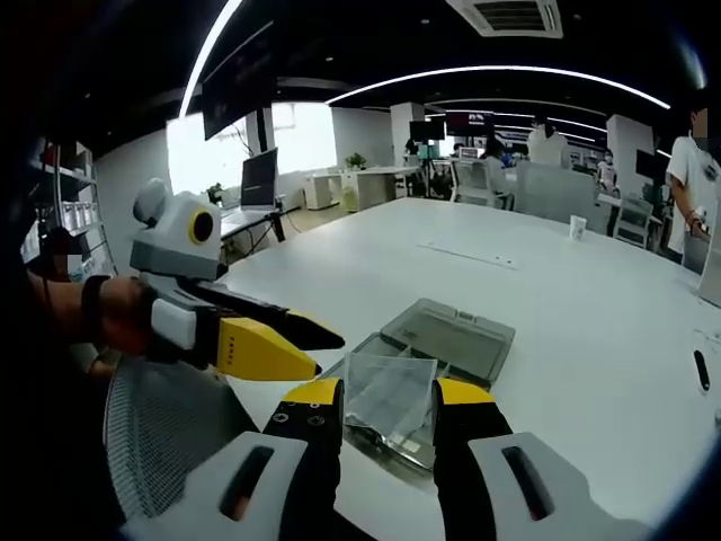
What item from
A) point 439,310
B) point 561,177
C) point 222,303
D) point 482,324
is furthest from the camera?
point 561,177

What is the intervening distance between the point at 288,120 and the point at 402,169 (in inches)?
109.37

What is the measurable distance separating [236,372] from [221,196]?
2.827 metres

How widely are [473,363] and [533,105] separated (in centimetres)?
682.7

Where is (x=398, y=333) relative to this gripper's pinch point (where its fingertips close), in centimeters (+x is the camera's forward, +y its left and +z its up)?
(19.6, -1.6, -2.9)

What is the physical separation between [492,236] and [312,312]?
0.607 m

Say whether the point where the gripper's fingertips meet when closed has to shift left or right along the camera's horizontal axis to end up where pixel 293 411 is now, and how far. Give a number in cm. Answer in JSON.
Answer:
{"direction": "left", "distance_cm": 4.3}

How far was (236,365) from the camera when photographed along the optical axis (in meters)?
0.099

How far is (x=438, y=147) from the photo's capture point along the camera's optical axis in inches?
153.43

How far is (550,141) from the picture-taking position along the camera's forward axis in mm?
1500

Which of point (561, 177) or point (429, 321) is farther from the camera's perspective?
point (561, 177)

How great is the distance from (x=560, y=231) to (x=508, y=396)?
2.687ft

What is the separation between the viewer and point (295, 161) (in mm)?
4433

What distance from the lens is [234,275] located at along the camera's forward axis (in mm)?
608

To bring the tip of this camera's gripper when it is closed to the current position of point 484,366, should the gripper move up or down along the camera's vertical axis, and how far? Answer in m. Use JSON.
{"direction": "down", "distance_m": 0.062}

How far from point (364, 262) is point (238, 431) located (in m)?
0.481

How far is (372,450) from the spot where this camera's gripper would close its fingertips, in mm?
151

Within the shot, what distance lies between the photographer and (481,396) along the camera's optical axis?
0.266ft

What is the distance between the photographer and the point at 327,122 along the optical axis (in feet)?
15.363

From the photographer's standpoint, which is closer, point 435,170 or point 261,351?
point 261,351

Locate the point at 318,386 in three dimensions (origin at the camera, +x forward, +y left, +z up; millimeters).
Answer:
(94, 27, -50)

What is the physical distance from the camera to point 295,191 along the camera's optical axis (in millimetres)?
4579

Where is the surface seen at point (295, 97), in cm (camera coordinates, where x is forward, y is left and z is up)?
(398.3, 184.1, 387.9)

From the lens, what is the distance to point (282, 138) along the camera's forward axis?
13.424ft

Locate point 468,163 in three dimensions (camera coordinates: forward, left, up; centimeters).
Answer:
(197.9, -84.8, 102.8)

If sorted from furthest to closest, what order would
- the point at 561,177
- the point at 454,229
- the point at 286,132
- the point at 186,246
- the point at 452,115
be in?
the point at 286,132 → the point at 452,115 → the point at 561,177 → the point at 454,229 → the point at 186,246

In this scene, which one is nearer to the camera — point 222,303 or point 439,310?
point 222,303
